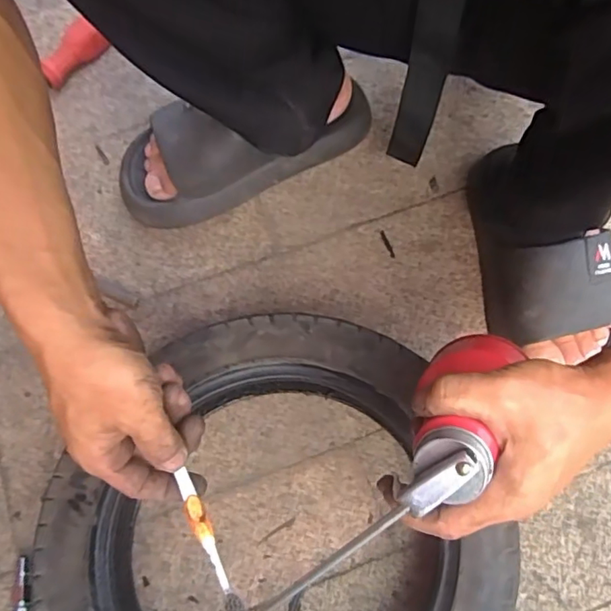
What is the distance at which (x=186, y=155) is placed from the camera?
21.49 inches

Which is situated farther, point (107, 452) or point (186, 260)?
point (186, 260)

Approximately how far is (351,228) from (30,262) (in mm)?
319

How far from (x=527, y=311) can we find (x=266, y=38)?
0.28 m

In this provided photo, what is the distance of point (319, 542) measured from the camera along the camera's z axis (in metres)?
0.43

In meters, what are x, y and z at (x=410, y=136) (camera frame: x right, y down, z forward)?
(0.092, -0.140, 0.487)

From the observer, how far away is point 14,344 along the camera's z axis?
1.775 feet

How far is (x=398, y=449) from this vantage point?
46.1 centimetres

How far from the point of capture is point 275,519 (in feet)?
1.47

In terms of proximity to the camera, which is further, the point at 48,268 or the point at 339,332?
the point at 339,332

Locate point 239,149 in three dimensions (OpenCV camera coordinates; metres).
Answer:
(-0.059, -0.141, 0.546)

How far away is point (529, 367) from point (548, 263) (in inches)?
8.10

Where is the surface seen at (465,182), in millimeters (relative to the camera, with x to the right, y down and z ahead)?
(164, -121, 565)

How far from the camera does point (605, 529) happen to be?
41.5cm

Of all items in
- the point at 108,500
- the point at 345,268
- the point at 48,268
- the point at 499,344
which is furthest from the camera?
the point at 345,268

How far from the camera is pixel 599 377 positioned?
26.3 cm

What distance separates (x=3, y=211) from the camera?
1.012ft

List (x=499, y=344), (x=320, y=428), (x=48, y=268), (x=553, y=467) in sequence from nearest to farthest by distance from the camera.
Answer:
(x=553, y=467), (x=48, y=268), (x=499, y=344), (x=320, y=428)

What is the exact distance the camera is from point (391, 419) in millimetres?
421

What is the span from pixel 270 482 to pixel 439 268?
0.26m

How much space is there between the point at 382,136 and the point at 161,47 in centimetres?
31.1

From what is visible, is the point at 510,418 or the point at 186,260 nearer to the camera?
the point at 510,418

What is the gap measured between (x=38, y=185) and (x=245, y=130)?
20.3 cm
